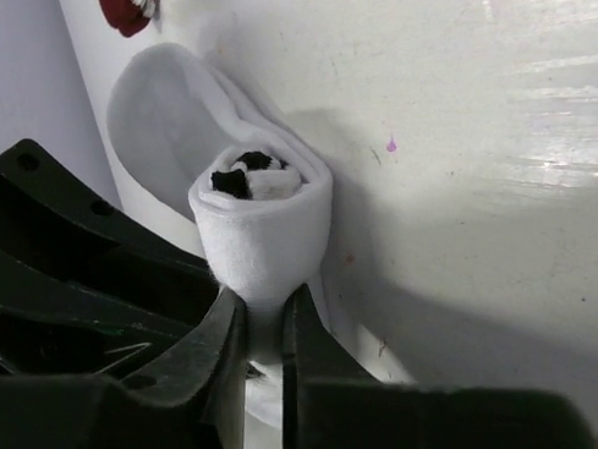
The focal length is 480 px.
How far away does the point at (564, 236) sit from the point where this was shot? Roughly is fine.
75 mm
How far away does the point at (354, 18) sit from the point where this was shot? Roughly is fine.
103 mm
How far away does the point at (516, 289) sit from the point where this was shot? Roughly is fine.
86 mm
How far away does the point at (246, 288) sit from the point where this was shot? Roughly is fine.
127 mm
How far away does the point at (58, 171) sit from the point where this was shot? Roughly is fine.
183 mm
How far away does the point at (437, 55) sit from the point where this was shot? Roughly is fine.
86 mm
